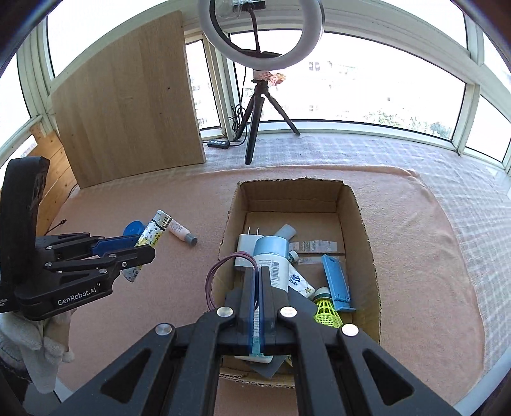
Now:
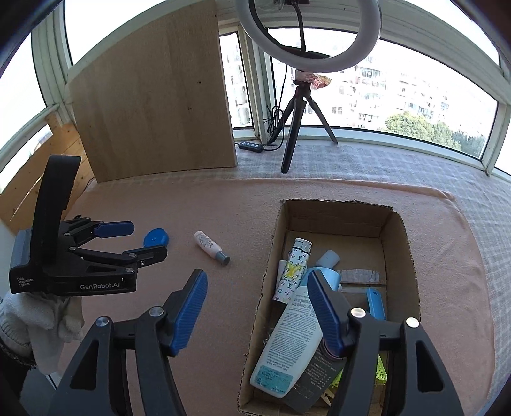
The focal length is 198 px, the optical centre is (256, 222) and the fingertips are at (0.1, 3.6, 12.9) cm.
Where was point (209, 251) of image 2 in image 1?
[179, 234]
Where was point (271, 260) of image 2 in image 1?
[228, 234]
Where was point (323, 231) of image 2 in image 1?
[281, 210]
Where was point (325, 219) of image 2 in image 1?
[280, 197]
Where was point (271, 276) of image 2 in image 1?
[230, 248]
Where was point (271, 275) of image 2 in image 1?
[229, 247]
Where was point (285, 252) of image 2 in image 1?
[245, 230]
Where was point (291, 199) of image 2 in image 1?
[246, 182]
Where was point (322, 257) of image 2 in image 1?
[278, 231]
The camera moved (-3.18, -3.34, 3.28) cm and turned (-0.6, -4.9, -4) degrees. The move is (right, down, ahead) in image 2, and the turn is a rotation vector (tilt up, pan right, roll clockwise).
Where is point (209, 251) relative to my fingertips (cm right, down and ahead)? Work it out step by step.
Same point in image 1: (179, 234)
Lens distortion: small
Without the rotation = (179, 234) rotated by (0.6, 4.9, 4) degrees = (197, 227)
Disparity in y = 227 - 251 = -24 px
Pixels from centre = 227 - 222 = 5 px
Depth = (focal length * move down - pixels from centre * move ahead) / disparity = (198 * (-3.34) - 5 * 3.28) / (-24) = (-661.32 - 16.4) / (-24) = -677.72 / (-24) = 28.2 cm
Right of the camera ≈ -6.9 cm
Down from the camera ≈ 4.3 cm
Offset = (right, down, depth) - fingertips = (-6.9, 4.3, 28.2) - (0.1, 3.6, 12.9) = (-7.0, 0.7, 15.3) cm
Between the fingers? no
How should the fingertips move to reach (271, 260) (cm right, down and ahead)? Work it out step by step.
Same point in image 1: (228, 234)
Lens distortion: small
Without the rotation = (228, 234) rotated by (0.6, 4.9, 4) degrees = (244, 230)
Disparity in y = 230 - 260 = -30 px
Pixels from centre = 230 - 222 = 8 px
Depth = (focal length * move down - pixels from centre * move ahead) / disparity = (198 * (-3.34) - 8 * 3.28) / (-30) = (-661.32 - 26.24) / (-30) = -687.56 / (-30) = 22.9 cm
Right of the camera = (x - centre x) * depth / focal length = (271 - 256) * 22.9 / 198 = 1.7 cm
Down from the camera = (y - centre y) * depth / focal length = (260 - 222) * 22.9 / 198 = 4.4 cm
Offset = (right, down, depth) - fingertips = (1.7, 4.4, 22.9) - (0.1, 3.6, 12.9) = (1.6, 0.8, 10.0) cm
Between the fingers? no
